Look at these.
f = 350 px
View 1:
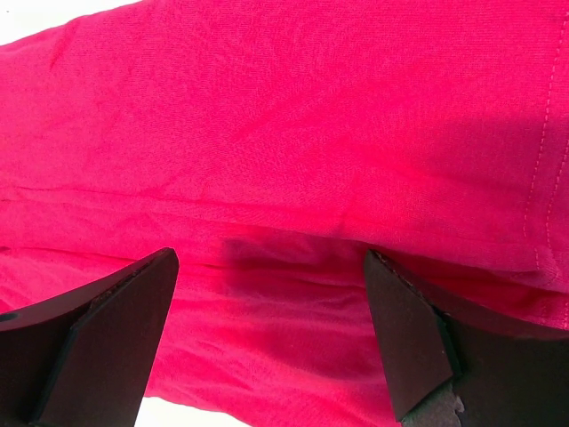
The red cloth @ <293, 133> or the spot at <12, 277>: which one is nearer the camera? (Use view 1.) the red cloth @ <293, 133>
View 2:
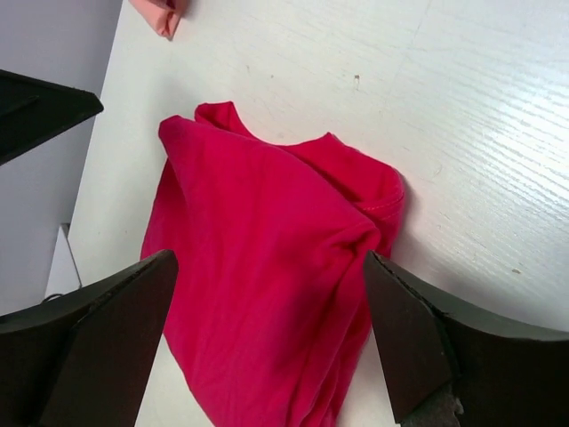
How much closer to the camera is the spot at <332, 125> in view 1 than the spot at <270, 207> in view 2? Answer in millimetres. 97 mm
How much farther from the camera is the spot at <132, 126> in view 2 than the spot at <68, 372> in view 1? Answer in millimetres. 430 mm
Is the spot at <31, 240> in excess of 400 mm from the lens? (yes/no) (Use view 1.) no
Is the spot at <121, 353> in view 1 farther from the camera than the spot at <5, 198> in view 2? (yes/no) no
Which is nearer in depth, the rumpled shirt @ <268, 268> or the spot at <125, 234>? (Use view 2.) the rumpled shirt @ <268, 268>
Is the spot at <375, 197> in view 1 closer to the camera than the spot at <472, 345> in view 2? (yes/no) no
